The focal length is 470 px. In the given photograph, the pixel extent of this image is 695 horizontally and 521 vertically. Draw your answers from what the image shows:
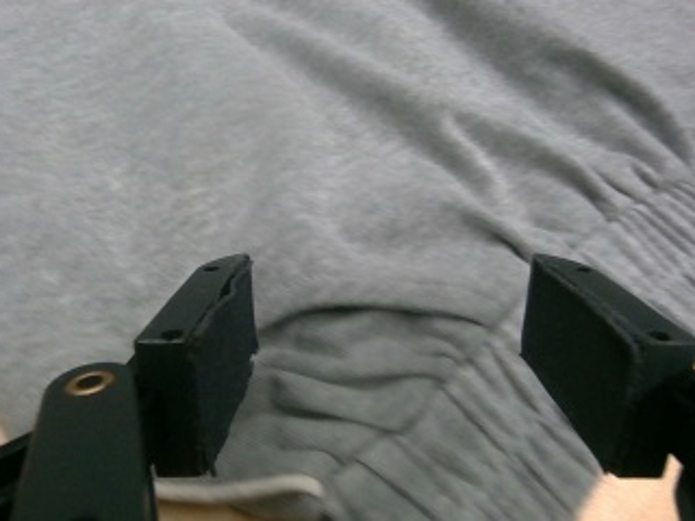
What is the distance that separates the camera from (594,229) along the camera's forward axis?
0.146m

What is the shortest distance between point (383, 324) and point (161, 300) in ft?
0.164

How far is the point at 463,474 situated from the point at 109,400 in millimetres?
64

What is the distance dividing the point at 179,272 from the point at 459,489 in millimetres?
77

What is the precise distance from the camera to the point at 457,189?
14.3 centimetres

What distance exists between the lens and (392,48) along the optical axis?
0.600ft

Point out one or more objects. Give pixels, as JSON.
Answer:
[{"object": "band", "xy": [383, 380]}]

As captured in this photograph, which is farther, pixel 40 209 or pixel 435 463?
pixel 40 209

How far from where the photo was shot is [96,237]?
118 millimetres

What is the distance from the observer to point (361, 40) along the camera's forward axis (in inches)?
7.29

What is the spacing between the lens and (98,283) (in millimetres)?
108

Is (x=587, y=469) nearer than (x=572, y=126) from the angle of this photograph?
Yes

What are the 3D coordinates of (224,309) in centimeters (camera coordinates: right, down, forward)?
(-2.1, 0.8, 7.8)

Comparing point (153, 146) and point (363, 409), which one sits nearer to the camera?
point (363, 409)

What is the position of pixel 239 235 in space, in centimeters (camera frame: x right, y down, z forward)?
(-2.8, -0.6, 12.1)

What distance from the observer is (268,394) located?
0.097m

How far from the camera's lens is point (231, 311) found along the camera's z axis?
8.2cm

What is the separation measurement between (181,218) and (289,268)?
0.036 metres
